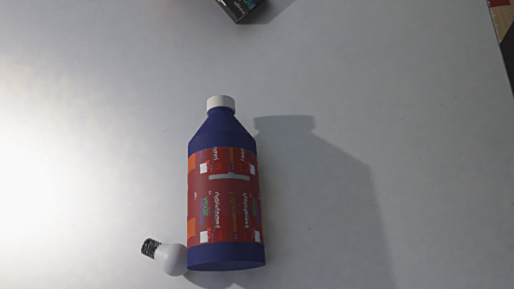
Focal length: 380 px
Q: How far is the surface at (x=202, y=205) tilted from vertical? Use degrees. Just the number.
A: 72
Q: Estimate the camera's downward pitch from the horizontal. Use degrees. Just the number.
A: 64
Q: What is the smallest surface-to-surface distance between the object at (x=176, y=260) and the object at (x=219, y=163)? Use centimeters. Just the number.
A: 0.8
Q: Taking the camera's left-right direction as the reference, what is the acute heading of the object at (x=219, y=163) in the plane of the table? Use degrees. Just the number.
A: 86
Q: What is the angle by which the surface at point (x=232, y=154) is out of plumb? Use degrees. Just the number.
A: 60
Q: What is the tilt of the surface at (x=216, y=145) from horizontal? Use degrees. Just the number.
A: 7
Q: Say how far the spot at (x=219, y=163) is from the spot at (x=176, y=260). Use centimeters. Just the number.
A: 10.0
